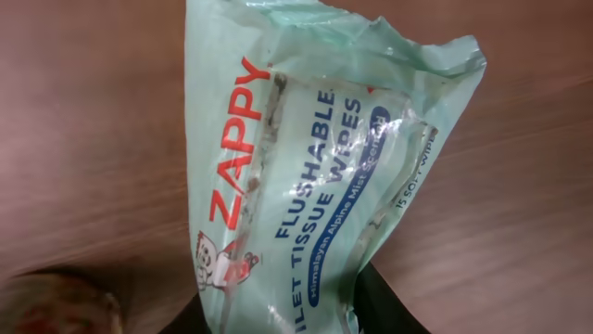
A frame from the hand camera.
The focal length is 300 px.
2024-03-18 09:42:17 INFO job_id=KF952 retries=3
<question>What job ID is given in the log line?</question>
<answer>KF952</answer>
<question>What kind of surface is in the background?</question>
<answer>It is a brown surface that looks like wood, and it is out of focus.</answer>
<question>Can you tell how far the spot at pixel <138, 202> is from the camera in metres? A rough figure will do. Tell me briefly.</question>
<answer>About 0.15 metres.</answer>
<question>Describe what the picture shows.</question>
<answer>A pale green pack of Zappy flushable toilet tissue wipes is seen close up over a blurry brown surface, with dark gripper tips at the bottom and a blurry roundish object at the lower left.</answer>
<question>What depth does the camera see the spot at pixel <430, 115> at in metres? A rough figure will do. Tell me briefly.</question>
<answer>I'd estimate 0.07 metres.</answer>
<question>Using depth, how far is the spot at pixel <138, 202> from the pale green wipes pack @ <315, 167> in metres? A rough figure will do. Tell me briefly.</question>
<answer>0.13 metres</answer>
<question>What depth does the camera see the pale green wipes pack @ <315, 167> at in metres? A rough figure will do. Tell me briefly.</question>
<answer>About 0.06 metres from the camera.</answer>
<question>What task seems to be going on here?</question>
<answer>A gripper seems to be picking up or holding a soft packet.</answer>
